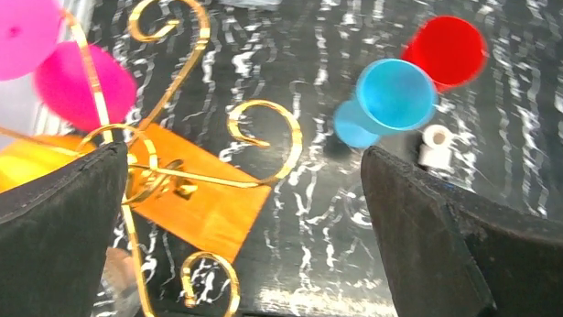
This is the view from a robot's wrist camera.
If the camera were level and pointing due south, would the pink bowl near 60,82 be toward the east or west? East
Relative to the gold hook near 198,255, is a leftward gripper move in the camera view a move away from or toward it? Toward
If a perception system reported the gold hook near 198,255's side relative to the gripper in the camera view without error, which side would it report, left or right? Left
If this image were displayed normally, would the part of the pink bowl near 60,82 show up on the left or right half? Left
